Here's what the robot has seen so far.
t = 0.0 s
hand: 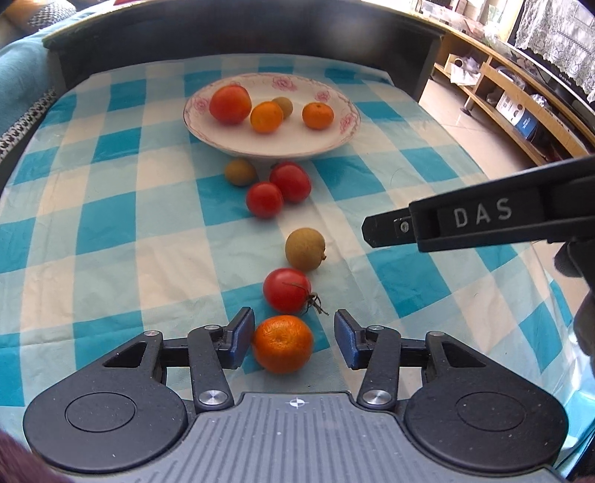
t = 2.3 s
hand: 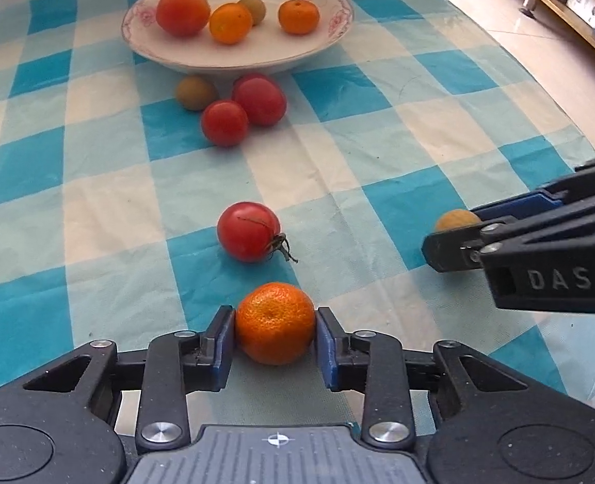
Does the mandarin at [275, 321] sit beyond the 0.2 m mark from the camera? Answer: no
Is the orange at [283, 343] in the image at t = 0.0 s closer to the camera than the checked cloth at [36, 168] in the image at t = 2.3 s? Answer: yes
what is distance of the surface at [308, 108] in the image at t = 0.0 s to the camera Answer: 0.267 m
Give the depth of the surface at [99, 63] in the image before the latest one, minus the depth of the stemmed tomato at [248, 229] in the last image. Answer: 0.075 m
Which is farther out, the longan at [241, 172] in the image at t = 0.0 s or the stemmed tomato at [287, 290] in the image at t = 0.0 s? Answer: the longan
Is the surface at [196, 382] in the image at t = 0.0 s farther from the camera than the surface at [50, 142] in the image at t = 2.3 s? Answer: no
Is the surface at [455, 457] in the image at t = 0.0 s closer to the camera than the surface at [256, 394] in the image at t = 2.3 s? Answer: yes
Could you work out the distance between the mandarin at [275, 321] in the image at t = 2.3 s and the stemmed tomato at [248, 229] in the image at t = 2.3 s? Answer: 0.051 m
